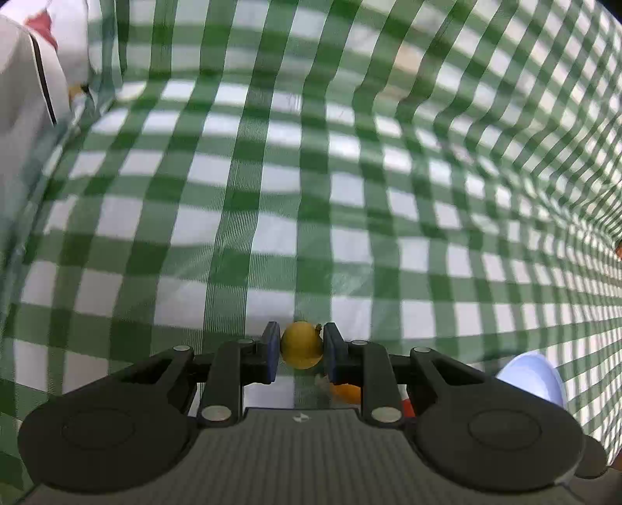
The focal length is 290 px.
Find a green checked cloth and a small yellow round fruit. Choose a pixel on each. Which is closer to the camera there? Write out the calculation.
Green checked cloth: at (404, 172), depth ~ 28.7 cm
Small yellow round fruit: at (301, 342), depth ~ 13.6 cm
Compare the depths: 13.6 < 28.7
Closer to the camera: small yellow round fruit
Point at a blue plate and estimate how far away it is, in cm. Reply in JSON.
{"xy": [530, 370], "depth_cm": 21.7}
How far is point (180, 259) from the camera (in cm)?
18.5
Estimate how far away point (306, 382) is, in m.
0.180
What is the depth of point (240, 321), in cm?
18.3
